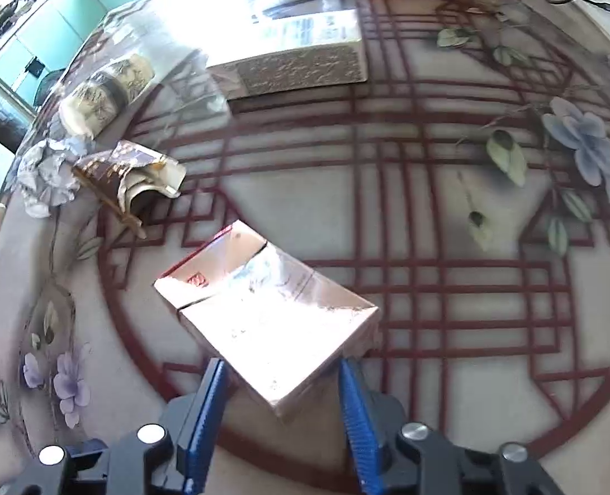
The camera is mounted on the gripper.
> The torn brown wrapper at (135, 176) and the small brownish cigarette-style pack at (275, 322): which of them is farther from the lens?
The torn brown wrapper sits farther back.
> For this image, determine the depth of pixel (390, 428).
Roughly 0.076 m.
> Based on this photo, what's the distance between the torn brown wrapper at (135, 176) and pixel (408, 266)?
It comes to 0.176 m.
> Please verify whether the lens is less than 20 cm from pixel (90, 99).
no
